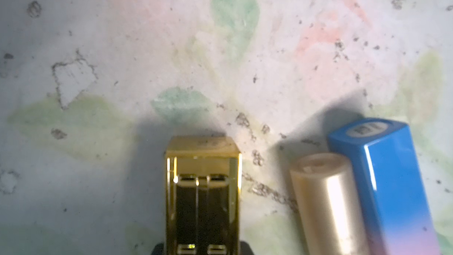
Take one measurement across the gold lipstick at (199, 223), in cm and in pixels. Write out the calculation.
True size ≈ 2.2 cm
Edge pixels: (165, 223), (238, 223)
Size in the image = 238 − 165 = 73 px
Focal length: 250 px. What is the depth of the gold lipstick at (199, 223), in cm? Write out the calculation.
Depth = focal length × true size / size in the image = 250 × 2.2 / 73 = 7.5 cm
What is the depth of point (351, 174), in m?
0.085
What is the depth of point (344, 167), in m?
0.084
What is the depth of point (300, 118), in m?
0.097
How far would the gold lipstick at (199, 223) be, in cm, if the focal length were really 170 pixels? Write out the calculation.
Depth = focal length × true size / size in the image = 170 × 2.2 / 73 = 5.1 cm
